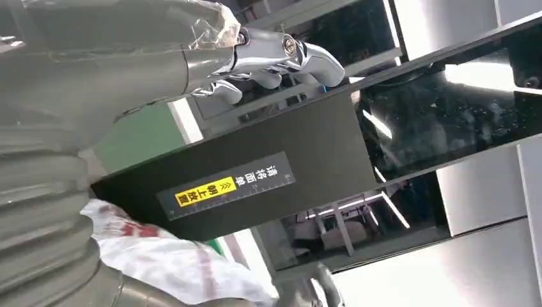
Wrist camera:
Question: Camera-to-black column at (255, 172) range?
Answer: Approximately 38.5 cm

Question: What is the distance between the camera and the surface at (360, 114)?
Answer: Approximately 35.6 cm

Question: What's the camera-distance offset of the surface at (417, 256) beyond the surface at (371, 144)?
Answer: Approximately 213.4 cm

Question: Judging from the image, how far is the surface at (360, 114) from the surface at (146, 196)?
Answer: Approximately 33.0 cm

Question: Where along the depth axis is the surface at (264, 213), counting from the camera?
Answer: Approximately 40.6 cm

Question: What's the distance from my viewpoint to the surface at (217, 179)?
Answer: Approximately 39.2 cm

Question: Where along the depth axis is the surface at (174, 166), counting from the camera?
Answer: Approximately 39.2 cm

